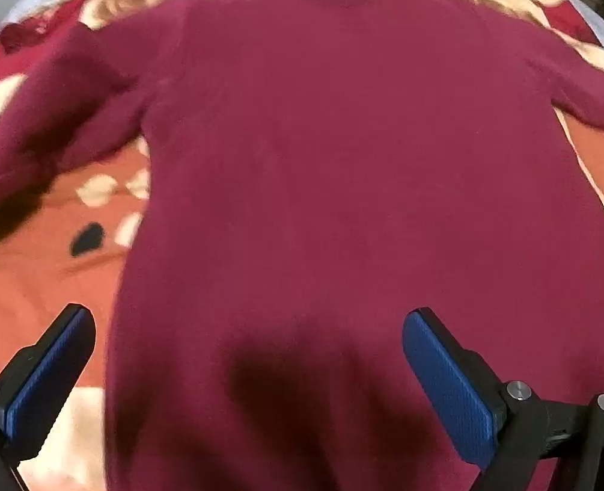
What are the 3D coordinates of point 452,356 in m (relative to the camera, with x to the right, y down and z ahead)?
(0.040, 0.029, 0.088)

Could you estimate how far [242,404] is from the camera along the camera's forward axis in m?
0.168

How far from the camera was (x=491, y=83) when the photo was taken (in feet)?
0.912

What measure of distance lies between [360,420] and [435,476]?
0.051 meters

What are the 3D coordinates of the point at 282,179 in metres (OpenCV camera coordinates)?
(-0.013, -0.043, 0.241)

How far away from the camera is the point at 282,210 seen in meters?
0.228

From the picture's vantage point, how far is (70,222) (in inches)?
9.04

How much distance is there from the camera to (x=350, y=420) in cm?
16.7

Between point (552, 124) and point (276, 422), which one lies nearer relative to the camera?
point (276, 422)

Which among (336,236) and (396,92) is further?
(396,92)

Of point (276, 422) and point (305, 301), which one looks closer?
point (276, 422)

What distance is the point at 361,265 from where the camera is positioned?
210mm

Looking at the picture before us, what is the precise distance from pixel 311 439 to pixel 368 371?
0.044 metres

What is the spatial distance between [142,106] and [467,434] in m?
0.304

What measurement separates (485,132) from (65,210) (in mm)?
330

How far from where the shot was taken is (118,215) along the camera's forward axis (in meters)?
0.235

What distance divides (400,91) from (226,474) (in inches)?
11.17

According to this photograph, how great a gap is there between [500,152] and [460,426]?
23.7 cm

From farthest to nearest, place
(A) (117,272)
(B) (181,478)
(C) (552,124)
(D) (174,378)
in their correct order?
(C) (552,124) → (A) (117,272) → (D) (174,378) → (B) (181,478)

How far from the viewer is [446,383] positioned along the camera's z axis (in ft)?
0.283

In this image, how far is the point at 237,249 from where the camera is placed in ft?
0.700

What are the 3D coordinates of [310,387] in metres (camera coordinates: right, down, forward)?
(0.006, 0.071, 0.175)

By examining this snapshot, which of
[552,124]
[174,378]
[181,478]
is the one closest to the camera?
[181,478]
